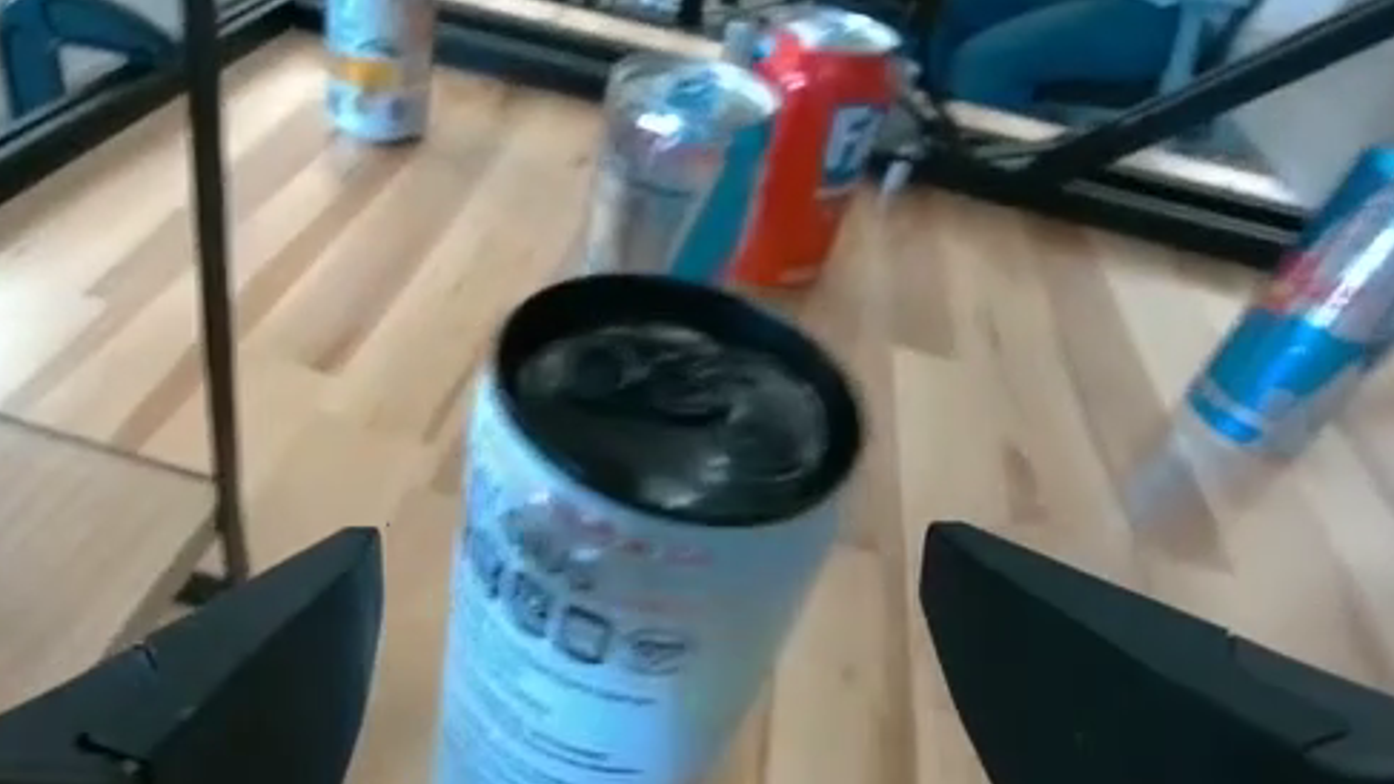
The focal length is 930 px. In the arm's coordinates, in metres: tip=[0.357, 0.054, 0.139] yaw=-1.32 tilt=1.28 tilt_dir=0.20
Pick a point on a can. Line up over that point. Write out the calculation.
Can: at (642, 605)
Going straight down, the gripper lands at: (656, 586)
Error right in the picture ≈ 0.000 m
Error up in the picture ≈ 0.004 m
Picture right, in the arm's axes = (cos(yaw), sin(yaw)) = (cos(-1.32), sin(-1.32)) = (0.248, -0.969)
Picture up, in the arm's axes = (-sin(yaw), cos(yaw)) = (0.969, 0.248)
Move = error right × picture right + error up × picture up = 0.000 × (0.248, -0.969) + 0.004 × (0.969, 0.248) = (0.004, 0.001) m
New position = tip + move = (0.357, 0.054) + (0.004, 0.001) = (0.361, 0.055) m
Length of the move = √(0.004² + 0.001²) = 0.004 m
Already lined up (within 0.02 m)? 0.004 < 0.02, so yes
